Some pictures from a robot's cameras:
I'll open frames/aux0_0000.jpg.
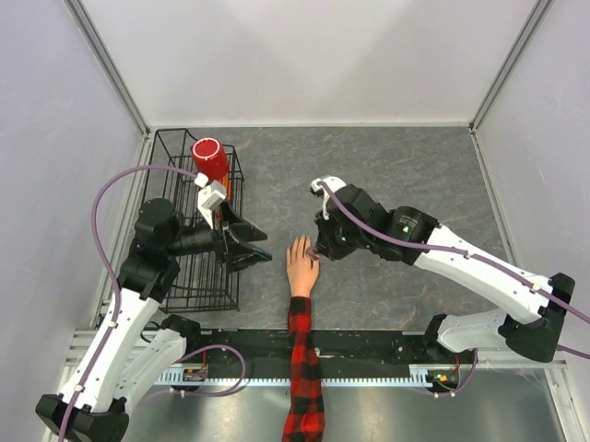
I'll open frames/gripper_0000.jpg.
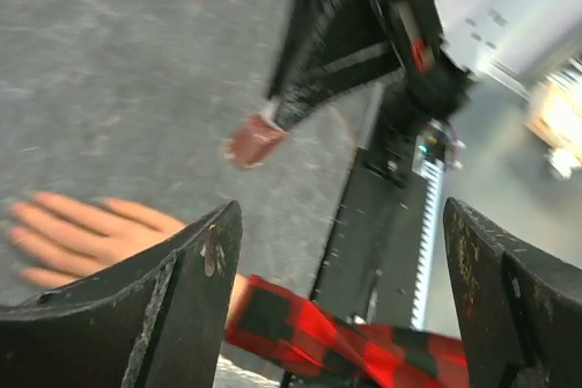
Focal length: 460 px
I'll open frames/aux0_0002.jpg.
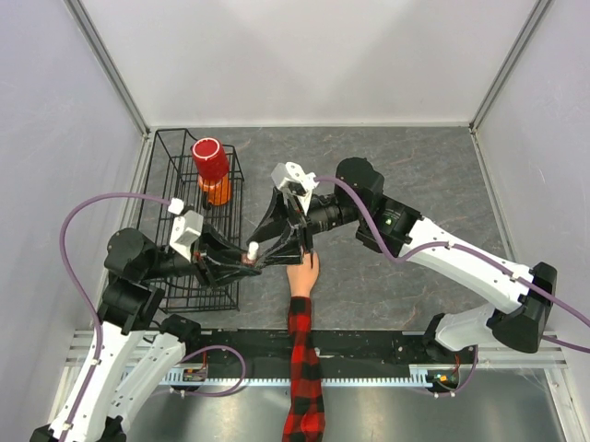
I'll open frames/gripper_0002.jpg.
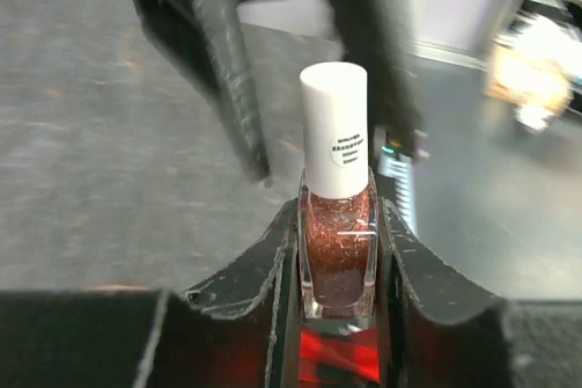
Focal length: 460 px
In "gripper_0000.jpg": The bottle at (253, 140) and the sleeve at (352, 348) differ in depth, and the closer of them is the bottle.
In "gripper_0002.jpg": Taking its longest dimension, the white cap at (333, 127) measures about 3.2 cm.
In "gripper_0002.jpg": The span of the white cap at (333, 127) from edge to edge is 1.5 cm.
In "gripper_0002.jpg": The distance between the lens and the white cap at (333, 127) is 10.1 cm.
